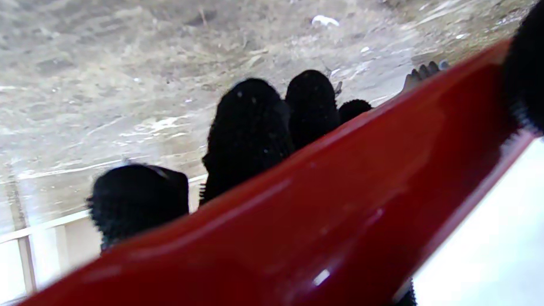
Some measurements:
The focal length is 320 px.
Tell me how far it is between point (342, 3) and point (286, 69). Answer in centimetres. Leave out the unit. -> 5.3
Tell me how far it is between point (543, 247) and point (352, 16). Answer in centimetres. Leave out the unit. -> 66.2
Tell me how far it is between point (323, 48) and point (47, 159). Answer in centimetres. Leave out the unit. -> 17.4
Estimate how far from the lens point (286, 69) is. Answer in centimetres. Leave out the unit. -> 15.8
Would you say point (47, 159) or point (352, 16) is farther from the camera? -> point (47, 159)
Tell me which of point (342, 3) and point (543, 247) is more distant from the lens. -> point (543, 247)
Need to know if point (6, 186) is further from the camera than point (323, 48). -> Yep.
